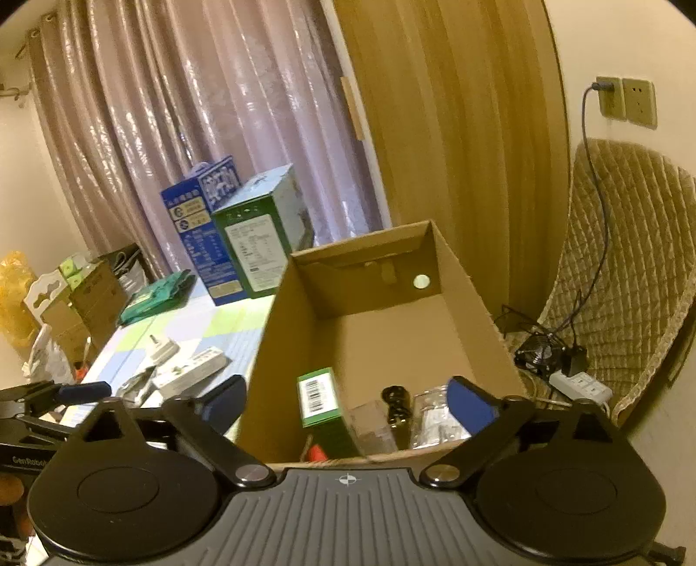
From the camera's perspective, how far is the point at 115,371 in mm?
582

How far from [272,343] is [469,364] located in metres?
0.24

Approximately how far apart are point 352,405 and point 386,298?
0.19 metres

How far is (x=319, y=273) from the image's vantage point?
0.48 m

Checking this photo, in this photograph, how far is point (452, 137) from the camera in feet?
2.08

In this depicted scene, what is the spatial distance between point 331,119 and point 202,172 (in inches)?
37.95

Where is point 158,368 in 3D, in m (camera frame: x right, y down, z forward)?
(-0.368, 0.130, 0.556)

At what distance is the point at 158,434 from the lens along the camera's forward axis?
74mm

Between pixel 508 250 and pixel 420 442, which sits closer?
pixel 420 442

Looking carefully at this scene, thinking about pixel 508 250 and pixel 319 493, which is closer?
pixel 319 493

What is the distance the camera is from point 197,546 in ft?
0.12

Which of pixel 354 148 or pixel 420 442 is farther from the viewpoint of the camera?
pixel 354 148

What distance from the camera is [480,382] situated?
337 millimetres

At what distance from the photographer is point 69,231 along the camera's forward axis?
1556 millimetres

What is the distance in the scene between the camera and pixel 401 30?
0.50m

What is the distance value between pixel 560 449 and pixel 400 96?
709 millimetres

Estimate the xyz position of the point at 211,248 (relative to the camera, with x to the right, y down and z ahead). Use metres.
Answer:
(-0.269, -0.106, 0.607)

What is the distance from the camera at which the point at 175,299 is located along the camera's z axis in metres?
0.74

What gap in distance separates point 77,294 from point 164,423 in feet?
4.86

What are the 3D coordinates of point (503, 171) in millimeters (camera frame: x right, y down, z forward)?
(376, -311, 672)

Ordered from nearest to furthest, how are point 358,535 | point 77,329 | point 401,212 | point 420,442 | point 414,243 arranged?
1. point 358,535
2. point 420,442
3. point 414,243
4. point 401,212
5. point 77,329

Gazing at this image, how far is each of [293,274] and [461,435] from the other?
0.31 meters

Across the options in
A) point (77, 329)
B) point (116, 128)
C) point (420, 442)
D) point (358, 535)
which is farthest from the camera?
point (116, 128)
